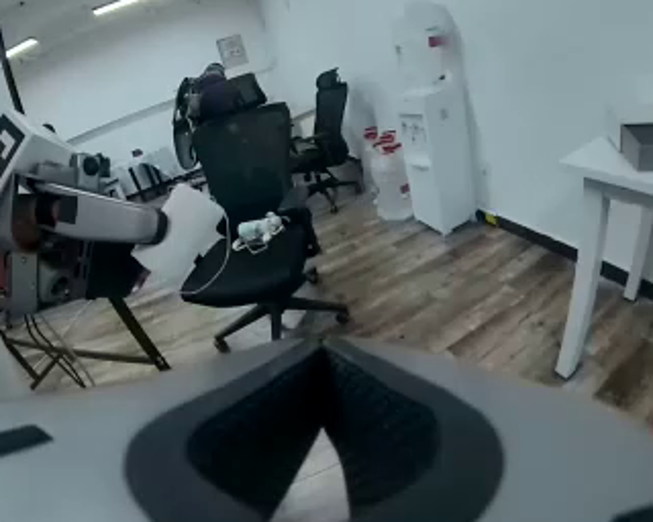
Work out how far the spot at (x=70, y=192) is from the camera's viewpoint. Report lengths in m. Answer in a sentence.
The depth at the spot at (x=70, y=192) is 0.18 meters.
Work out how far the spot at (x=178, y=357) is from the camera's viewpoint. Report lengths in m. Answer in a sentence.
The depth at the spot at (x=178, y=357) is 1.56 meters.
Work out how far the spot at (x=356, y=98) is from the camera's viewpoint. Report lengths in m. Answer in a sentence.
The depth at the spot at (x=356, y=98) is 2.37 meters.
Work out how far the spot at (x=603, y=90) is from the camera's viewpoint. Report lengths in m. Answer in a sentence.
The depth at the spot at (x=603, y=90) is 0.73 meters.
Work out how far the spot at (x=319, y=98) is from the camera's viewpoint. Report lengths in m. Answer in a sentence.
The depth at the spot at (x=319, y=98) is 2.25 meters.
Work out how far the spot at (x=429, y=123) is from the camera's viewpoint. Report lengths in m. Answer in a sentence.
The depth at the spot at (x=429, y=123) is 1.33 meters.
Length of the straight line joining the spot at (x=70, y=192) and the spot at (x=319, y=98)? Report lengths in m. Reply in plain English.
Straight-line distance, the spot at (x=70, y=192) to the spot at (x=319, y=98): 2.43 meters.
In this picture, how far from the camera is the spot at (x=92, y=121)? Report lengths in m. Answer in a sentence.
In camera coordinates, the spot at (x=92, y=121) has a depth of 3.48 meters.
